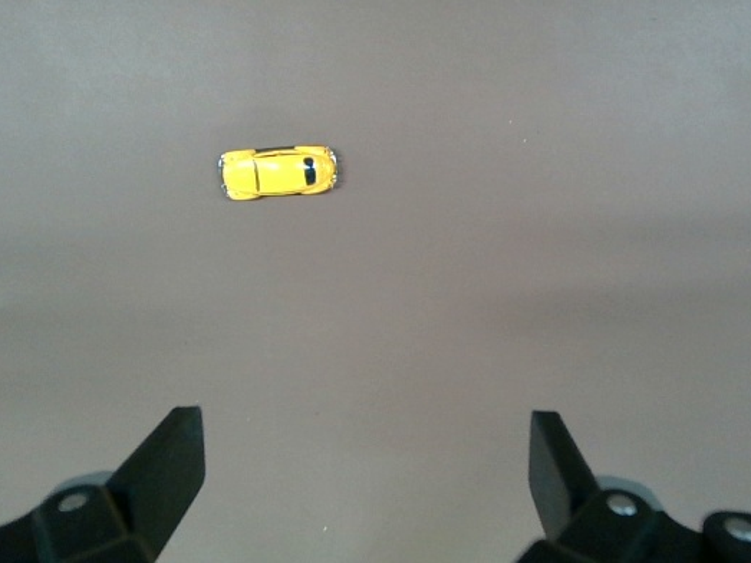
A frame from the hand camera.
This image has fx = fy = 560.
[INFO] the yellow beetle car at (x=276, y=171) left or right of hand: left
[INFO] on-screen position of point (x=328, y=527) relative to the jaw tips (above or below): below
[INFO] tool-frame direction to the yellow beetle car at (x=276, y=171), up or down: up
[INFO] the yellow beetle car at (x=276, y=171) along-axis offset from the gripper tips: 35.9 cm
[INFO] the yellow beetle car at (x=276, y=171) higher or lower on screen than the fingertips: higher
